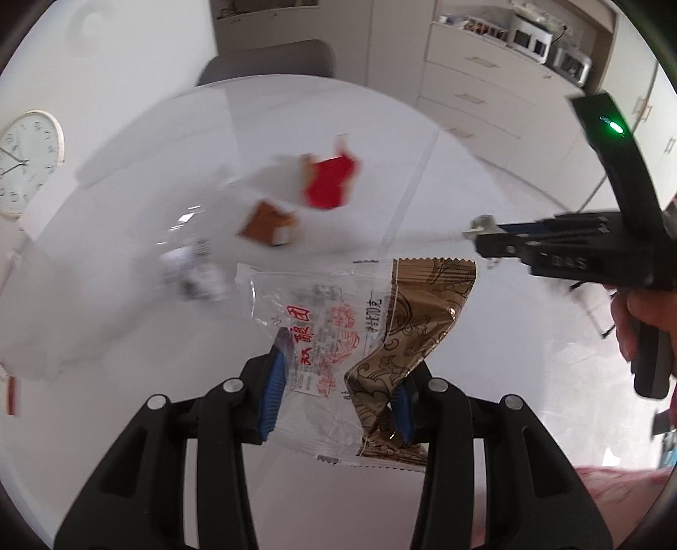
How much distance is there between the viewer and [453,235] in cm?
29.0

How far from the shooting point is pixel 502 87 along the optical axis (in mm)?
1086

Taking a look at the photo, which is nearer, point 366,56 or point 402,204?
point 402,204

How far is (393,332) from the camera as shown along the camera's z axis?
0.094 meters

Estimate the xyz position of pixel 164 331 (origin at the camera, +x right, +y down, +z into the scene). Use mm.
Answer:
(-172, 56, 223)

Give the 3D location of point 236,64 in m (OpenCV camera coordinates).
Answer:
(-0.322, -0.705, 0.608)

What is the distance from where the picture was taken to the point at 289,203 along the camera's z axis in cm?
30.7

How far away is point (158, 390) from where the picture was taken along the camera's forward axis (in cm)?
19.2

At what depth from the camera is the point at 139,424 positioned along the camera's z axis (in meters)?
0.052

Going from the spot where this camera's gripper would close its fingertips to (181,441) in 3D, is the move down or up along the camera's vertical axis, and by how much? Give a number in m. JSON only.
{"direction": "down", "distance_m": 0.018}

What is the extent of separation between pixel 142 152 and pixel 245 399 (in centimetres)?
57.9

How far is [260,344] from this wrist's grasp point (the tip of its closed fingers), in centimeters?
11.5

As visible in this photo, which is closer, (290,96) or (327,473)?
(327,473)

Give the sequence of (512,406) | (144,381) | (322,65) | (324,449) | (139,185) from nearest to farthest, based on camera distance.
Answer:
(512,406)
(324,449)
(144,381)
(139,185)
(322,65)

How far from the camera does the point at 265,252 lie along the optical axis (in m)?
0.270

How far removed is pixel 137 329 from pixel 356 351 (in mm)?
255

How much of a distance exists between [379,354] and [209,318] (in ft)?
0.639

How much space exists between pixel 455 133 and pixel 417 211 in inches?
70.15

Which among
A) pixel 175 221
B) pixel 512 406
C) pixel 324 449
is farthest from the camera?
pixel 175 221

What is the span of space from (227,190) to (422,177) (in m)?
0.275

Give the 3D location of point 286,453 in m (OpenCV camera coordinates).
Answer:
(-0.038, 0.144, 0.175)

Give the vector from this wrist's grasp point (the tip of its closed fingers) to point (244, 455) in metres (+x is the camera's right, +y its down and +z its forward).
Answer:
(-0.074, 0.114, 0.041)

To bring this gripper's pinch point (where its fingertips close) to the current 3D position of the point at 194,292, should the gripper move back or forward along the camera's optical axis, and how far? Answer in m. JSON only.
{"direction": "forward", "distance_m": 0.064}

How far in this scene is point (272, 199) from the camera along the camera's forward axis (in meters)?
0.310

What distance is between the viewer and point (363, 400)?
94 millimetres

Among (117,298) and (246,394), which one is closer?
(246,394)

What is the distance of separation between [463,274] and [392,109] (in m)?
0.523
